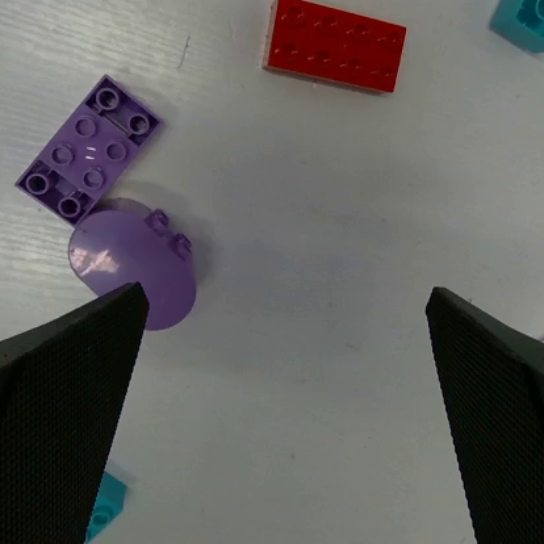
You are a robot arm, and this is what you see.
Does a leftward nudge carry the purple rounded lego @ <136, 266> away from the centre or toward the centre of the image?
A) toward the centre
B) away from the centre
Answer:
B
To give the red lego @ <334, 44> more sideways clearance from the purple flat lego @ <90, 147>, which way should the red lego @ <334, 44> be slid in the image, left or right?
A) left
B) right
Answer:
B
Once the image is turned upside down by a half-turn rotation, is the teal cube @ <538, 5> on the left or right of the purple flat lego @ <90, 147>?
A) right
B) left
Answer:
B
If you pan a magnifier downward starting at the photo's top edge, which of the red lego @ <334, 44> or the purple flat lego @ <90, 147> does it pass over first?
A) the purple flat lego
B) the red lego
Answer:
B
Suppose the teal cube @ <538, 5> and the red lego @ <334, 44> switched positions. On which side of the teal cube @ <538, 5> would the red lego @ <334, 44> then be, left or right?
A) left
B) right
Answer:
B
